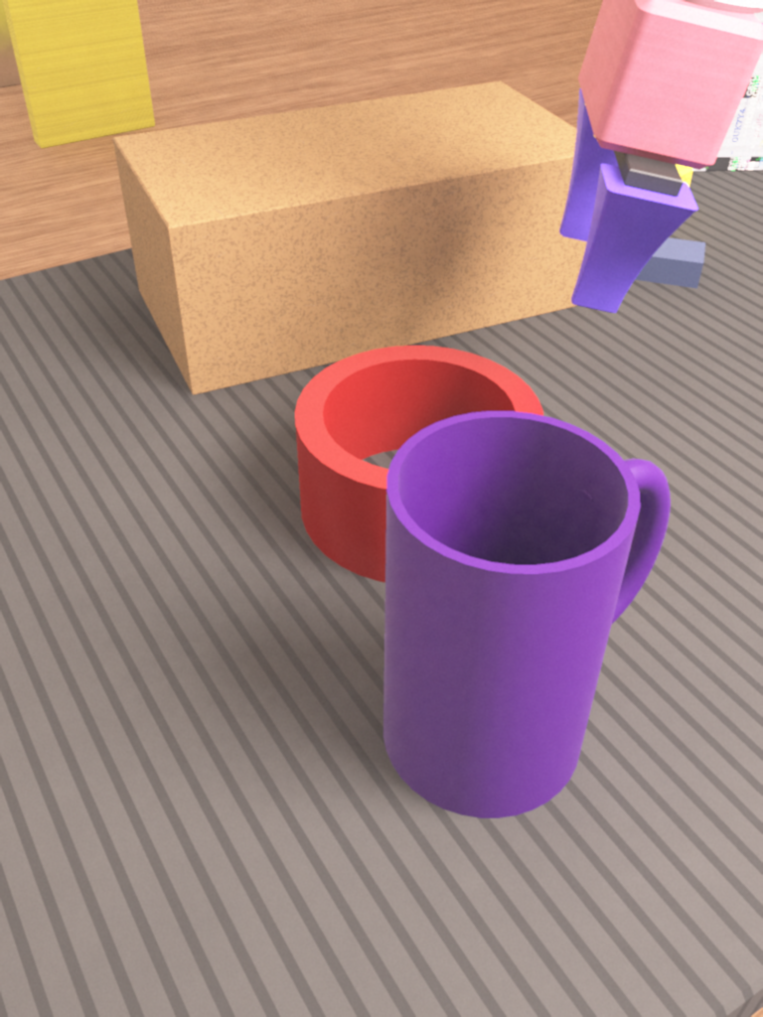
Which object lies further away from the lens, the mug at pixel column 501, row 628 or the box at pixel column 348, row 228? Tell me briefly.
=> The box is more distant.
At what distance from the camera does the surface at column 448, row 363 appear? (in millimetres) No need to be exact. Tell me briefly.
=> Roughly 410 millimeters.
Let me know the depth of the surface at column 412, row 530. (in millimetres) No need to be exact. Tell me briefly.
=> Approximately 242 millimeters.
